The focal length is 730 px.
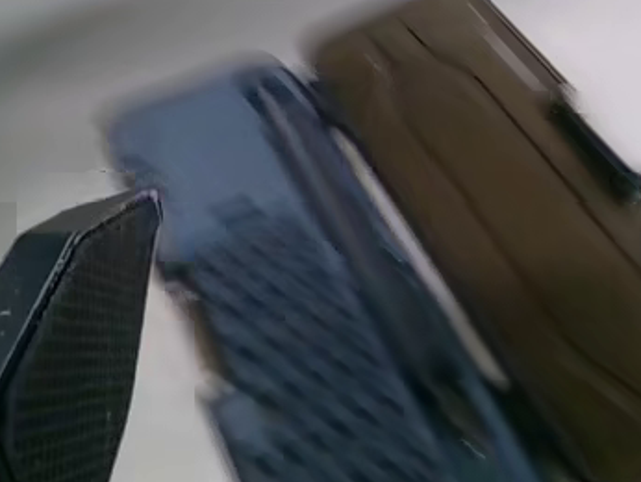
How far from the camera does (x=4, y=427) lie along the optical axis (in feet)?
0.197

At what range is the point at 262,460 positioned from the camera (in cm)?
21.8

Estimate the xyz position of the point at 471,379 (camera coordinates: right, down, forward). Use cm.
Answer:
(4.7, 4.2, 23.2)

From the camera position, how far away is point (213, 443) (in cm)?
23.0

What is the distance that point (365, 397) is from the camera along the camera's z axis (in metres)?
0.228

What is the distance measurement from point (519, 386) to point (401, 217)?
0.072 metres

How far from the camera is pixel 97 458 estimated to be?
0.078m

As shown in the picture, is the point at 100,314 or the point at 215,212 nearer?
the point at 100,314

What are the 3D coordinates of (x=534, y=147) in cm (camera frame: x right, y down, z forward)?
(8.2, -3.6, 27.8)

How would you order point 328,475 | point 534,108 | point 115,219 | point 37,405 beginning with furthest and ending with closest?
point 534,108 > point 328,475 > point 115,219 > point 37,405

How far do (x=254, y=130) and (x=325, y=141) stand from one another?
0.093ft

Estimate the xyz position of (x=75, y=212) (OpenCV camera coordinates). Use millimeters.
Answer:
(-30, -4, 90)

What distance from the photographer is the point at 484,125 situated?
0.287m

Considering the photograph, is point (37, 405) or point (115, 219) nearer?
point (37, 405)

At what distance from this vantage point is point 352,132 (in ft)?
0.945

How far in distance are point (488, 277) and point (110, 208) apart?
185 millimetres

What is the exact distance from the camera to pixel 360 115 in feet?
0.959

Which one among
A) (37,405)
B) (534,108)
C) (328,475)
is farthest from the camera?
(534,108)

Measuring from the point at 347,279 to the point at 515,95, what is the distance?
0.105 meters

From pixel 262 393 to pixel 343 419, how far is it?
0.086 ft

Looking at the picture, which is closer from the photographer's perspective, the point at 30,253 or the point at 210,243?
the point at 30,253

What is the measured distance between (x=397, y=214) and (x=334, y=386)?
0.232 feet

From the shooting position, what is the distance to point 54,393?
0.223 ft
